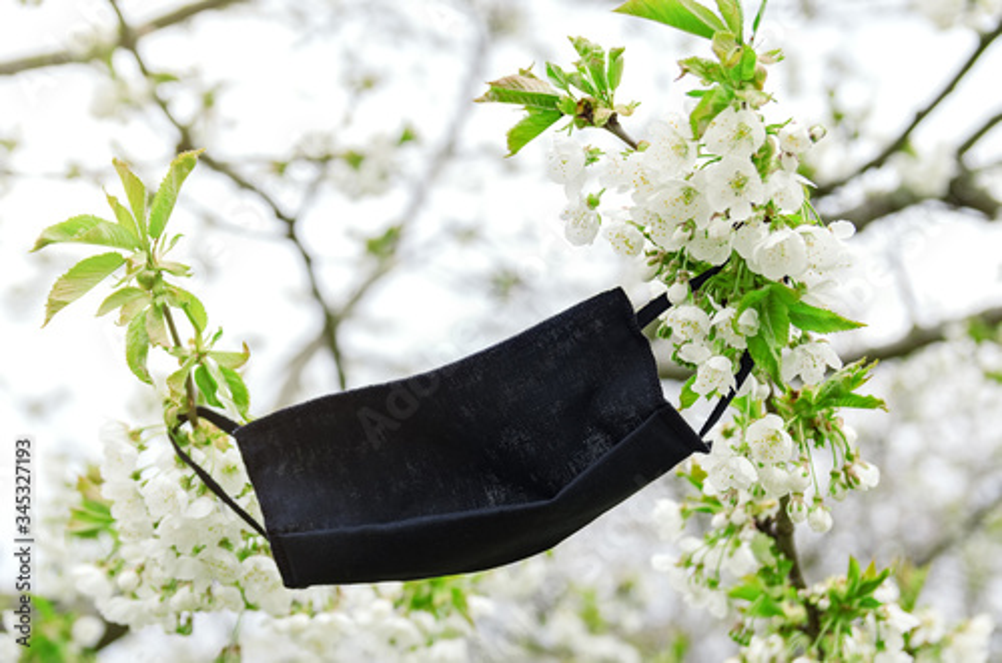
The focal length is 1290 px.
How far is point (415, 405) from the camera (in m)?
0.534
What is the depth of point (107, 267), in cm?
53.8
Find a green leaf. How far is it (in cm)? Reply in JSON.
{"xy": [89, 233], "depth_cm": 52.4}
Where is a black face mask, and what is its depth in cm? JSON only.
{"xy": [467, 451], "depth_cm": 53.7}
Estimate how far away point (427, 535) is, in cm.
52.7
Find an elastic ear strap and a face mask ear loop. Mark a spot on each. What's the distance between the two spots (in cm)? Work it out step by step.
Elastic ear strap: pixel (207, 477), depth ≈ 56.1 cm
Face mask ear loop: pixel (746, 357), depth ≈ 50.8 cm
Difference in the image plane ≈ 23.0 cm
Depth difference = 56.1 - 50.8 = 5.3 cm
Distance = √(difference in the image plane² + depth difference²) = √(23.0² + 5.3²) = 23.6 cm
